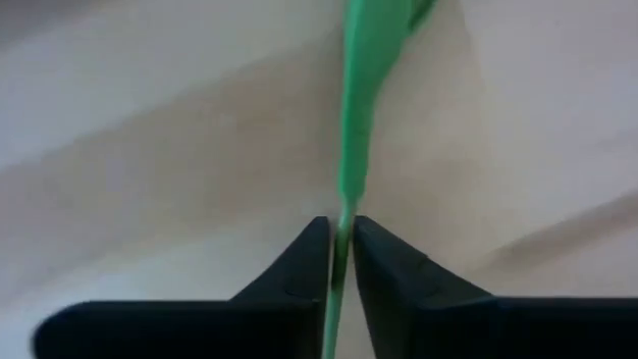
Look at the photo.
What's the camera depth reading for the green leaf at pixel (379, 37)?
10.6 centimetres
Pixel (365, 330) is how far from the camera?
12.5 centimetres
In this picture, how far from the camera is pixel (295, 299)?
5.8 centimetres
I'm wondering how far pixel (163, 231) is from the green leaf at pixel (379, 37).
9.8 centimetres
what depth is pixel (329, 212) at
11.7 centimetres
How much is the distance from pixel (514, 90) to pixel (365, 330)?
10.1 centimetres
